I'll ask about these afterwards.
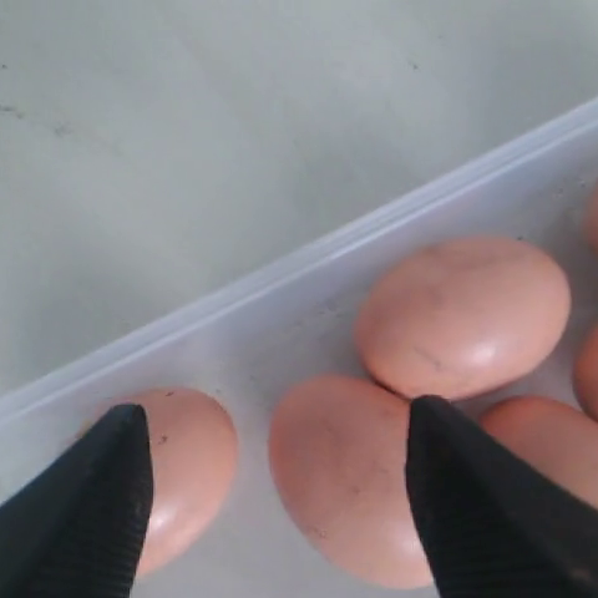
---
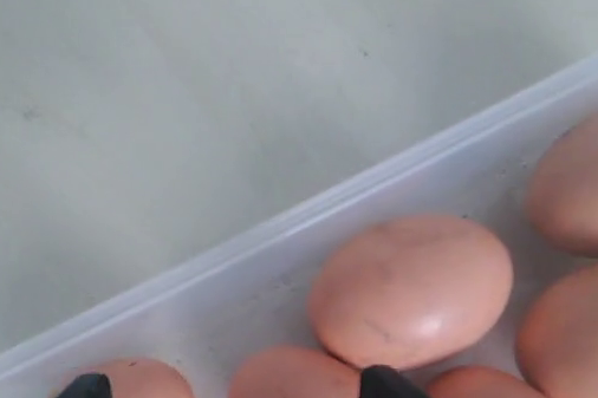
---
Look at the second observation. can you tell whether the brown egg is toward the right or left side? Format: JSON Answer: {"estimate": "right"}
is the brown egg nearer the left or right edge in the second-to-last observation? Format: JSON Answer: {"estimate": "right"}
